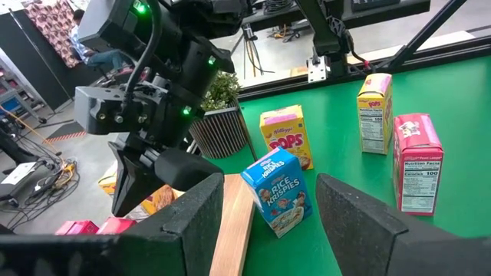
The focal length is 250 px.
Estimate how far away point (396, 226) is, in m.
0.062
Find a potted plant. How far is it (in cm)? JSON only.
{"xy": [219, 130], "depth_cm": 53.9}
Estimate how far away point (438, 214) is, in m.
0.332
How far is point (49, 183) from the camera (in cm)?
250.2
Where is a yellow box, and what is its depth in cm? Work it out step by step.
Pixel: (281, 125)
Edge pixels: (266, 145), (306, 136)
Apparent size = sqrt((306 - 266)**2 + (145 - 136)**2) = 41 px
Physical size ~ 7.0 cm
Distance = focal length * physical size / apparent size = 250 * 7.0 / 41 = 42.7 cm
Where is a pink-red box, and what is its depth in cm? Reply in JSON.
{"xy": [79, 227], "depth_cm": 28.2}
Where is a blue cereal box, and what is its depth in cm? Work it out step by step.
Pixel: (273, 176)
Edge pixels: (257, 206), (302, 176)
Apparent size = sqrt((302 - 257)**2 + (206 - 176)**2) = 54 px
Physical size ~ 7.6 cm
Distance = focal length * physical size / apparent size = 250 * 7.6 / 54 = 35.2 cm
